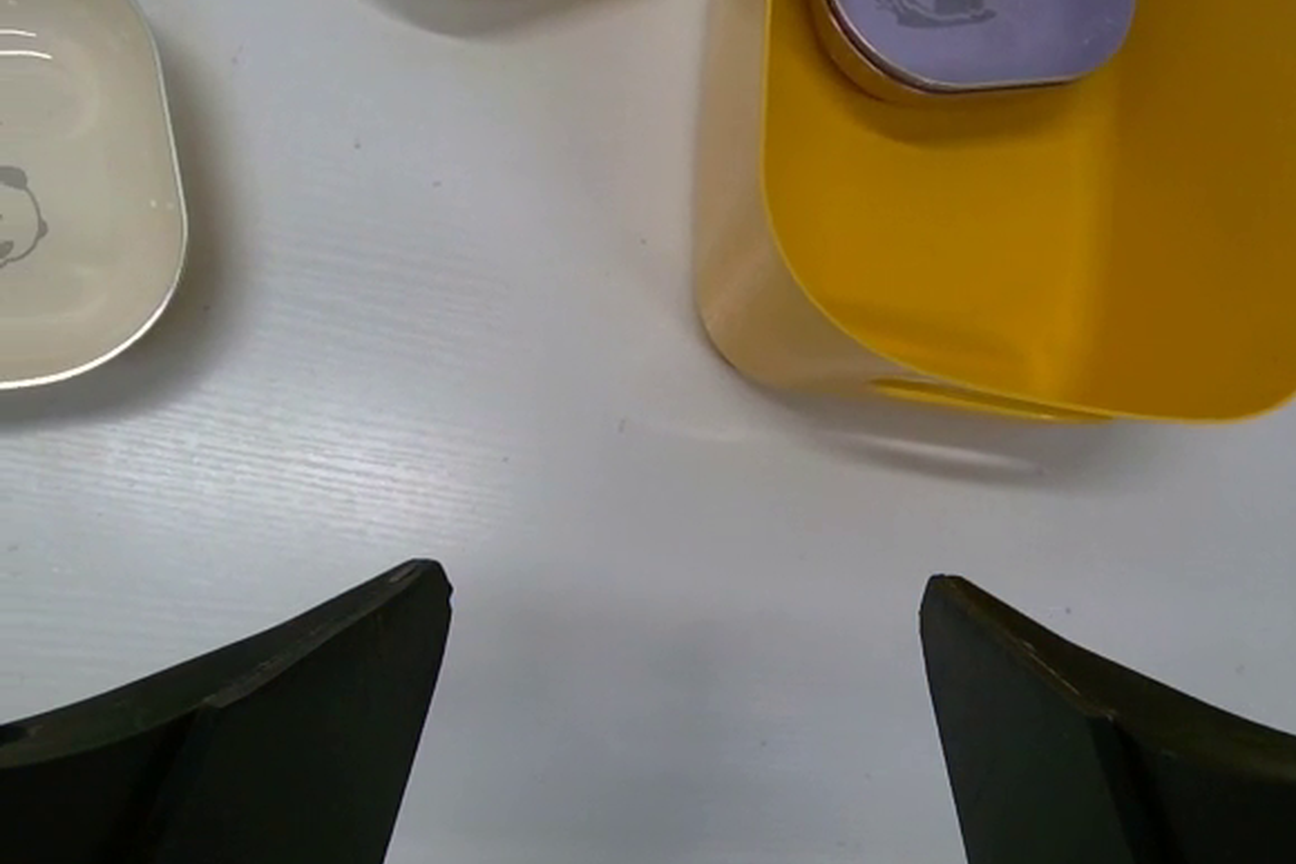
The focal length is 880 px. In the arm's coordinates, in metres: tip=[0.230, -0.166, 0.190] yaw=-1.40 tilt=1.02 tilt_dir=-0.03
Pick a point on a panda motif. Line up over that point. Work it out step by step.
Panda motif: pixel (23, 224)
Going straight down, the gripper lands at: (542, 584)
Offset right in the picture ~ -0.170 m
Offset up in the picture ~ 0.114 m
Picture right, in the arm's axes = (cos(yaw), sin(yaw)) = (cos(-1.40), sin(-1.40)) = (0.170, -0.985)
Picture up, in the arm's axes = (-sin(yaw), cos(yaw)) = (0.985, 0.170)
Move = offset right * picture right + offset up * picture up = -0.170 * (0.170, -0.985) + 0.114 * (0.985, 0.170) = (0.083, 0.187) m
New position = tip + move = (0.230, -0.166) + (0.083, 0.187) = (0.313, 0.021) m
Length of the move = sqrt(0.083**2 + 0.187**2) = 0.205 m
Lined up before moving (within 0.02 m)? 0.205 >= 0.02, so no
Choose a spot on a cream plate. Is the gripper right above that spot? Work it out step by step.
Cream plate: pixel (92, 197)
Going straight down, the gripper lands at: (542, 584)
Offset right in the picture ~ -0.152 m
Offset up in the picture ~ 0.126 m
Picture right, in the arm's axes = (cos(yaw), sin(yaw)) = (cos(-1.40), sin(-1.40)) = (0.170, -0.985)
Picture up, in the arm's axes = (-sin(yaw), cos(yaw)) = (0.985, 0.170)
Move = offset right * picture right + offset up * picture up = -0.152 * (0.170, -0.985) + 0.126 * (0.985, 0.170) = (0.098, 0.171) m
New position = tip + move = (0.230, -0.166) + (0.098, 0.171) = (0.328, 0.005) m
Length of the move = sqrt(0.098**2 + 0.171**2) = 0.197 m
Lined up (within 0.02 m)? 0.197 >= 0.02, so no
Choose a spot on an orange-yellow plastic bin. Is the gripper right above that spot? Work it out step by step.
Orange-yellow plastic bin: pixel (1113, 246)
Going straight down, the gripper lands at: (542, 584)
Offset right in the picture ~ 0.240 m
Offset up in the picture ~ 0.149 m
Picture right, in the arm's axes = (cos(yaw), sin(yaw)) = (cos(-1.40), sin(-1.40)) = (0.170, -0.985)
Picture up, in the arm's axes = (-sin(yaw), cos(yaw)) = (0.985, 0.170)
Move = offset right * picture right + offset up * picture up = 0.240 * (0.170, -0.985) + 0.149 * (0.985, 0.170) = (0.188, -0.211) m
New position = tip + move = (0.230, -0.166) + (0.188, -0.211) = (0.418, -0.377) m
Length of the move = sqrt(0.188**2 + (-0.211)**2) = 0.283 m
Lined up (within 0.02 m)? 0.283 >= 0.02, so no
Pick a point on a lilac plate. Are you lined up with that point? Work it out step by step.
Lilac plate: pixel (946, 18)
Going straight down, the gripper lands at: (542, 584)
Offset right in the picture ~ 0.158 m
Offset up in the picture ~ 0.239 m
Picture right, in the arm's axes = (cos(yaw), sin(yaw)) = (cos(-1.40), sin(-1.40)) = (0.170, -0.985)
Picture up, in the arm's axes = (-sin(yaw), cos(yaw)) = (0.985, 0.170)
Move = offset right * picture right + offset up * picture up = 0.158 * (0.170, -0.985) + 0.239 * (0.985, 0.170) = (0.262, -0.115) m
New position = tip + move = (0.230, -0.166) + (0.262, -0.115) = (0.492, -0.281) m
Length of the move = sqrt(0.262**2 + (-0.115)**2) = 0.286 m
Lined up (within 0.02 m)? 0.286 >= 0.02, so no
